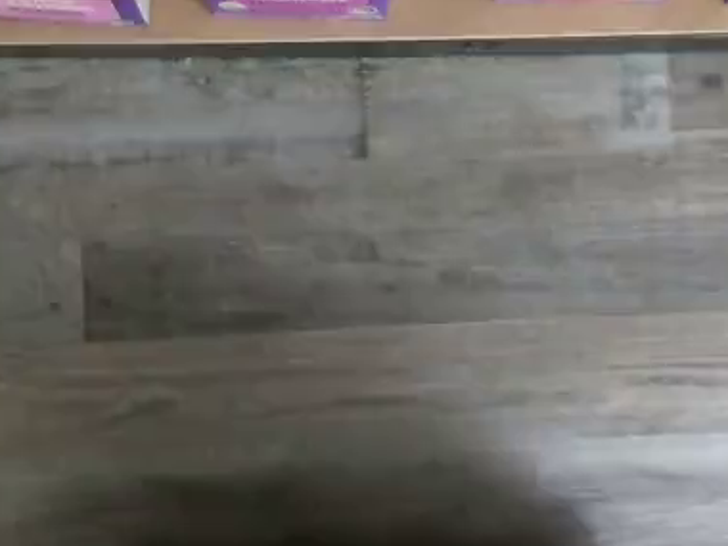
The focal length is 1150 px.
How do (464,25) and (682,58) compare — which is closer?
(464,25)

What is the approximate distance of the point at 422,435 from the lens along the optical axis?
95.1 cm

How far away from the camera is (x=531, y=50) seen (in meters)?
0.99

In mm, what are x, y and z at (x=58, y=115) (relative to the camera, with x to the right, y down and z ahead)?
(-256, -132, 972)

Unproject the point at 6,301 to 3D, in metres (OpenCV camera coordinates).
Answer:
(-0.293, 0.023, 0.953)

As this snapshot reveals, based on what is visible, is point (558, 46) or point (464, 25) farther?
point (558, 46)

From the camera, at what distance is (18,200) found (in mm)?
962

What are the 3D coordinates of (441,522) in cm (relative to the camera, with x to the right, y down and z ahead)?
(6.3, 20.3, 94.5)

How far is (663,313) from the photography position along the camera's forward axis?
0.97m

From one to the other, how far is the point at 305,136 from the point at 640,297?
0.32 metres

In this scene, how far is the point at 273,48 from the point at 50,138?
201 millimetres

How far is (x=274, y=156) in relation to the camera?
3.196ft

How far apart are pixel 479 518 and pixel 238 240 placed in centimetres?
30.4

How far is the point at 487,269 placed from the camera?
38.19 inches

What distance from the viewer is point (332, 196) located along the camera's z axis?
0.97 m

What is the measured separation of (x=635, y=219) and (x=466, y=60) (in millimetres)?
198

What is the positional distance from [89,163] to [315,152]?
0.620 feet

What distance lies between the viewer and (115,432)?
3.098 ft

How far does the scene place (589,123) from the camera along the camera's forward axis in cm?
99.0

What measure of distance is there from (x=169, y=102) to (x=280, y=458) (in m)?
0.31
